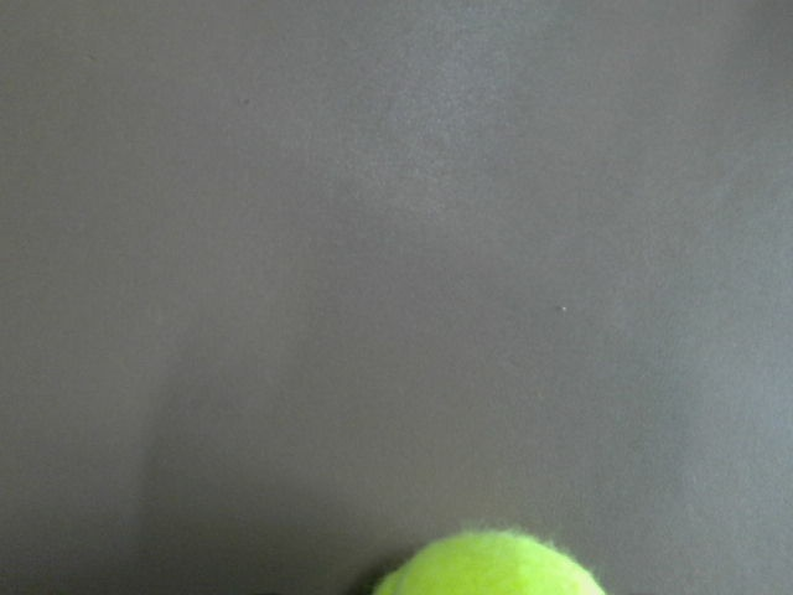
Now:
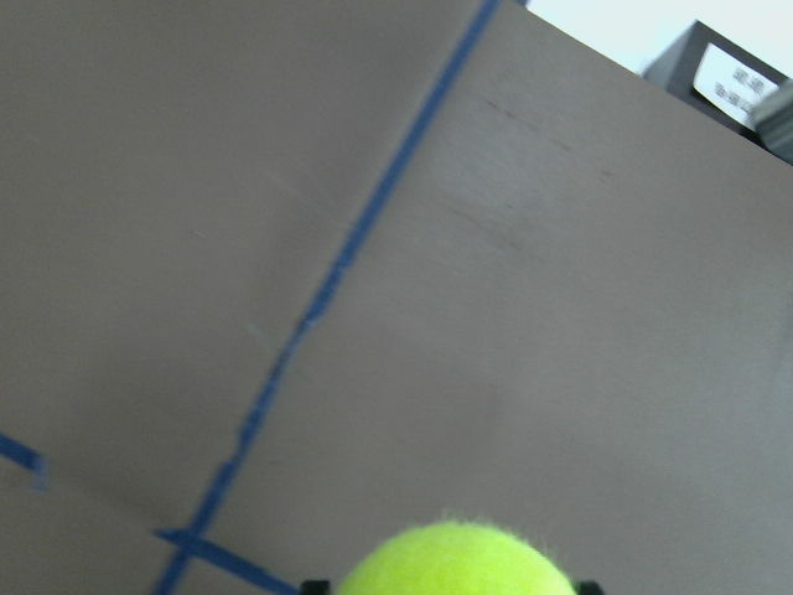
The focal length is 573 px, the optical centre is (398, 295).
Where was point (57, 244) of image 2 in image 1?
out of view
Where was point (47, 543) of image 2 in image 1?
out of view
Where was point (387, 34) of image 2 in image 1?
out of view
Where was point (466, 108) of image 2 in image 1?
out of view
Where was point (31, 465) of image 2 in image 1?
out of view
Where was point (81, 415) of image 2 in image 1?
out of view
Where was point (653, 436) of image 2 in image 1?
[497, 202]
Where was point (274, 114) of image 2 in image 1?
out of view
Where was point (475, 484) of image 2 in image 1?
[98, 285]
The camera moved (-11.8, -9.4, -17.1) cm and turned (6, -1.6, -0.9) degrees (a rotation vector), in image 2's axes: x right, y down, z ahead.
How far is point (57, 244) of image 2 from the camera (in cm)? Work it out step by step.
Match in image 1: out of view, so can't triangulate
Depth by eye ≈ 31.0 cm
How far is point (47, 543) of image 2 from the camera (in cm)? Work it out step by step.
Match in image 1: out of view, so can't triangulate
Depth by eye ≈ 28.7 cm
